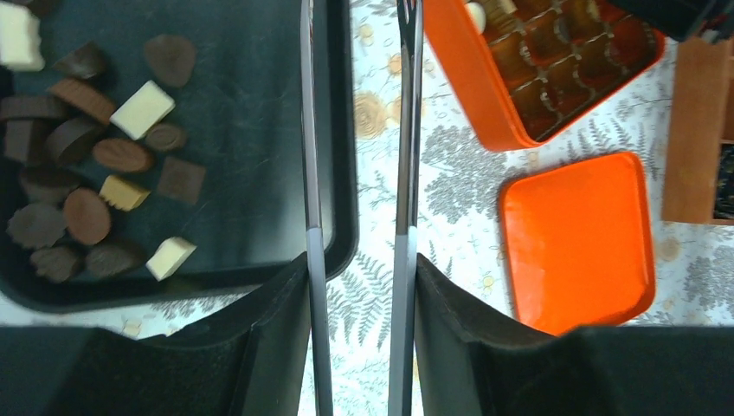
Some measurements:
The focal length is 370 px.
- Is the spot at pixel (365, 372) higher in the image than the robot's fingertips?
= no
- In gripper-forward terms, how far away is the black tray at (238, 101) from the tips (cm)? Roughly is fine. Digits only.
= 17
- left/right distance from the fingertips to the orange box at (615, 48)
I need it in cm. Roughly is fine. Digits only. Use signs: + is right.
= +23
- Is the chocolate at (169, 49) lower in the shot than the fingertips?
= no
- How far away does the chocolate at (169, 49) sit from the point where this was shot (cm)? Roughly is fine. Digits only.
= 25
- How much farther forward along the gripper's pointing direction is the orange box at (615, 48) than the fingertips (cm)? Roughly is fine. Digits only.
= 25
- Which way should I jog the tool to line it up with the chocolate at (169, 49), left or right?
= left
